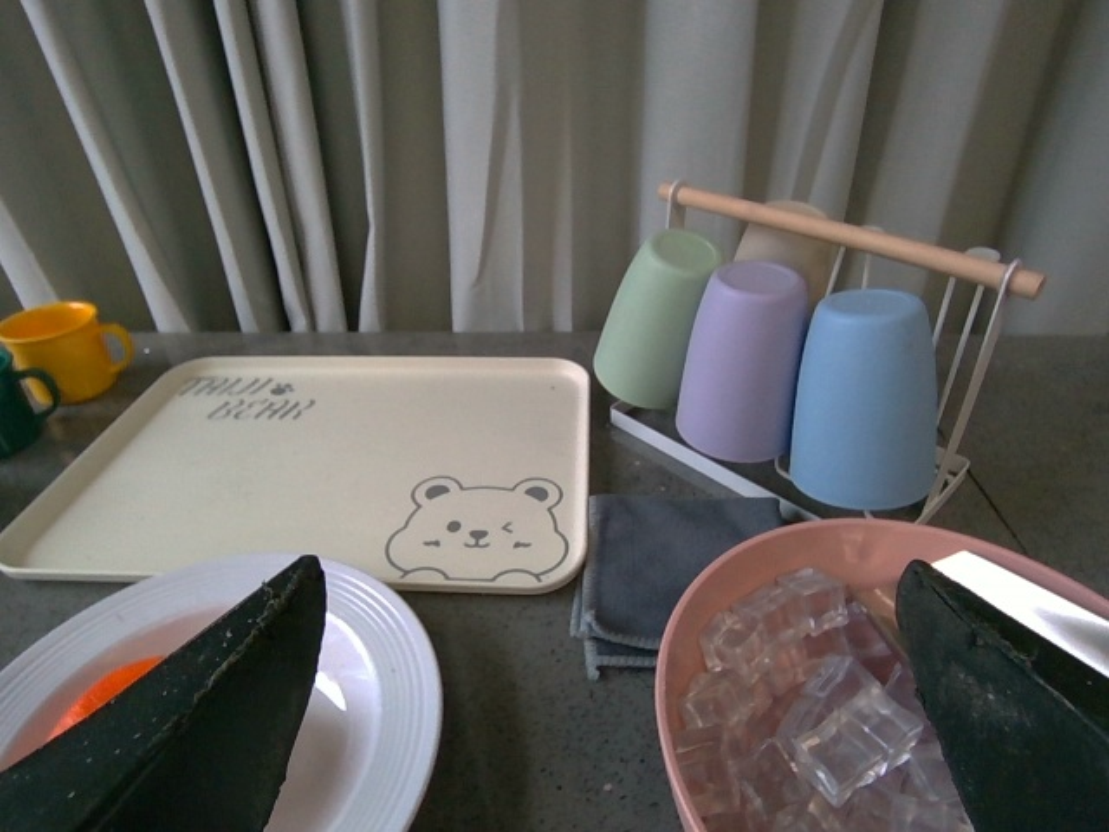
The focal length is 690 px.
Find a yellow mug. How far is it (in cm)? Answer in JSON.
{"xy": [59, 338], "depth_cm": 56.7}
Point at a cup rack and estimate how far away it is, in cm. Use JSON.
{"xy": [992, 276], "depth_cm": 35.9}
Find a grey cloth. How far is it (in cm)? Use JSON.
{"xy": [652, 545], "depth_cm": 41.9}
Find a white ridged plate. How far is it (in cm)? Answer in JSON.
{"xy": [368, 741], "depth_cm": 31.1}
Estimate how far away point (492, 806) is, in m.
0.30
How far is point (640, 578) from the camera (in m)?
0.40
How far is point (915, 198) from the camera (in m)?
0.59
